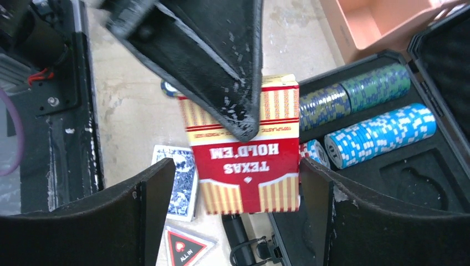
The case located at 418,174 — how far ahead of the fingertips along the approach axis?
0.047 m.
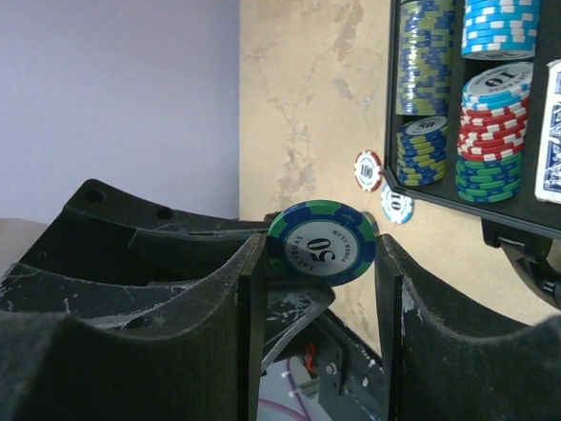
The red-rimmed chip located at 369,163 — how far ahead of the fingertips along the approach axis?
0.195 m.
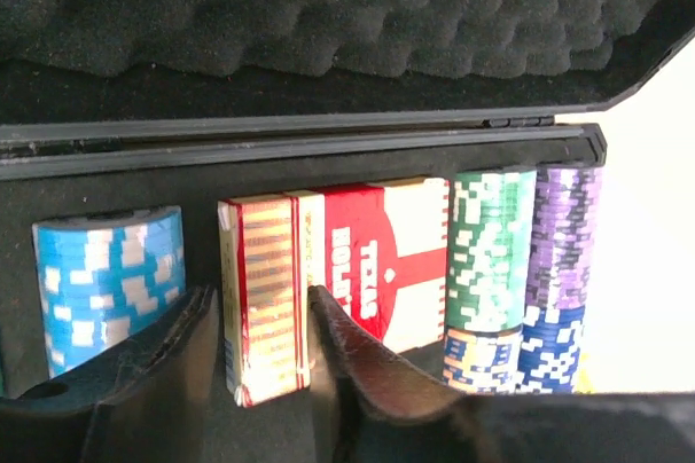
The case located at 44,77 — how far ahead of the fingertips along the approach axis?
0.027 m.
